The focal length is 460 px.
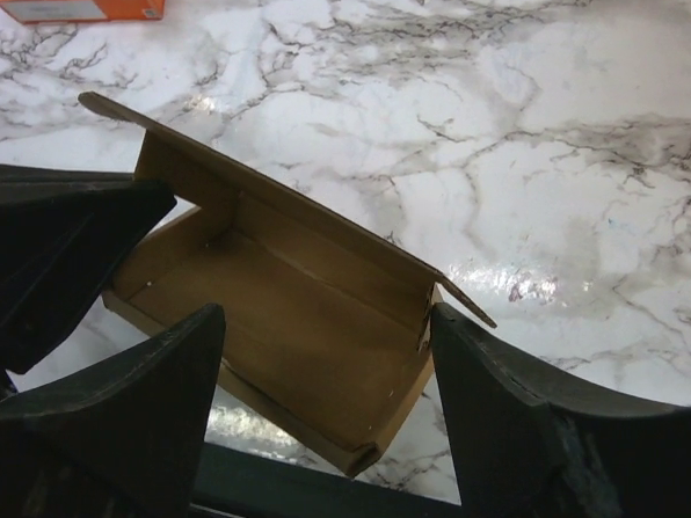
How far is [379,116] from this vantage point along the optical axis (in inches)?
10.30

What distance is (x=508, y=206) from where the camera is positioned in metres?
0.25

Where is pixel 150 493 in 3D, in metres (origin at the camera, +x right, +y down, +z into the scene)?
(-0.041, 0.049, 0.094)

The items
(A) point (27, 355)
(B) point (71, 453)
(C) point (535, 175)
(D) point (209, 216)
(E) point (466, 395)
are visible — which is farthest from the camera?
(C) point (535, 175)

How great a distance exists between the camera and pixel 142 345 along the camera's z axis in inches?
4.34

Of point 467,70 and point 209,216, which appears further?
point 467,70

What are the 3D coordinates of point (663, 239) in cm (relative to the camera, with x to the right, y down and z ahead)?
(16.6, -1.0, 23.5)

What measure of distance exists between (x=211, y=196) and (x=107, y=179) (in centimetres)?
5.0

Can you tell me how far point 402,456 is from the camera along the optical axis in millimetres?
229

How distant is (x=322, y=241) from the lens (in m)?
0.22

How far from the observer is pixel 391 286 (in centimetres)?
21.3

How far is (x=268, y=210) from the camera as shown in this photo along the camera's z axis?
0.745 feet

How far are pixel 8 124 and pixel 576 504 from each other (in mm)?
351

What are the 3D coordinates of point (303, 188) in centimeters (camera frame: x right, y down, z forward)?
(-2.4, -4.0, 25.9)

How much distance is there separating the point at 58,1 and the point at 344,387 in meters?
0.28

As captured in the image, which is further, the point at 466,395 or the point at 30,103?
the point at 30,103

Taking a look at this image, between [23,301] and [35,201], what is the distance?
1.43 inches

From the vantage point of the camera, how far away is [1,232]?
0.465 ft

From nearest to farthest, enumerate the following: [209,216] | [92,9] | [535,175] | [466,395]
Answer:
[466,395] < [209,216] < [535,175] < [92,9]

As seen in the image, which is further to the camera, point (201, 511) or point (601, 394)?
point (201, 511)

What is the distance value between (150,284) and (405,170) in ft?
0.47

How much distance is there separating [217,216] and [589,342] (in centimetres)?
19.8

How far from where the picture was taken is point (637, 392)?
224mm
